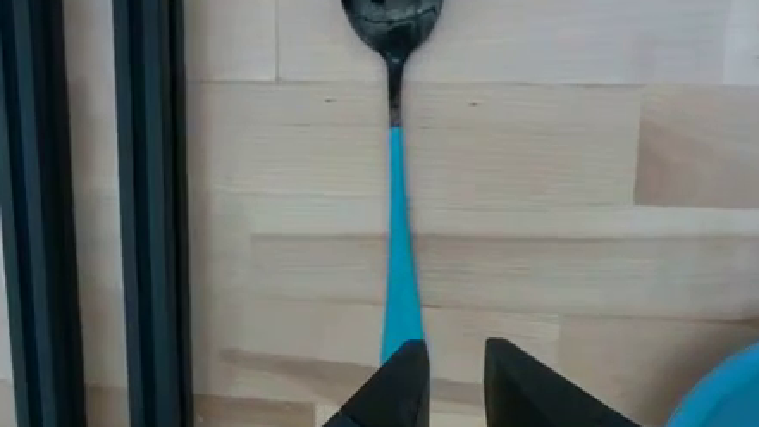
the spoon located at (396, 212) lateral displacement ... Left: 0.011 m.
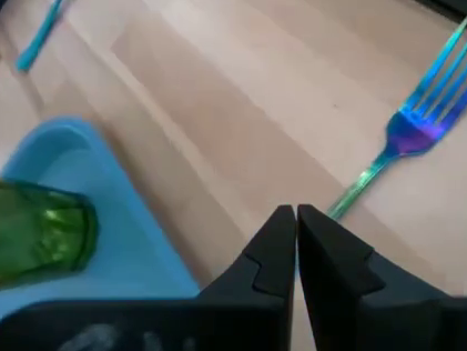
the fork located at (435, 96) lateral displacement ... Right: 0.071 m.
